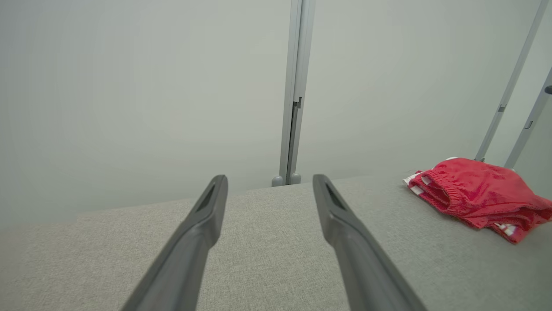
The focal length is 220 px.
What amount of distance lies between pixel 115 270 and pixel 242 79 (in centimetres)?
50.5

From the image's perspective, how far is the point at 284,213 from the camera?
1.137 feet

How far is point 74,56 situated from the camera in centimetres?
45.4

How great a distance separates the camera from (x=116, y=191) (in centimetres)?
58.3

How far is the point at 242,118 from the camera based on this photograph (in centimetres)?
63.4

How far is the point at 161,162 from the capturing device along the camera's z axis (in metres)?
0.598

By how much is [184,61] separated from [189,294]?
1.909 feet

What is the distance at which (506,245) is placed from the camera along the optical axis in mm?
302

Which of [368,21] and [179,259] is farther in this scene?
[368,21]

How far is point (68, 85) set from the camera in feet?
1.534

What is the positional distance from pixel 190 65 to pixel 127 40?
0.140 metres

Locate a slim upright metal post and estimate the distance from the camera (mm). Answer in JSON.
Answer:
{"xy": [294, 95], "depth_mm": 673}

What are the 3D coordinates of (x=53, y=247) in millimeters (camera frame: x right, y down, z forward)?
(-294, 121, 262)

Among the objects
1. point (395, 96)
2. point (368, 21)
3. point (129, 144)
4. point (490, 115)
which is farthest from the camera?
point (490, 115)

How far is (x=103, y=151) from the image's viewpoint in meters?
0.538

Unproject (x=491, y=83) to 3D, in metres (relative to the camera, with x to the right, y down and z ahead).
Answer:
(0.951, -0.321, 0.929)

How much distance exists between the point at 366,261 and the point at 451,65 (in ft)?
3.481

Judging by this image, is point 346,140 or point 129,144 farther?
point 346,140
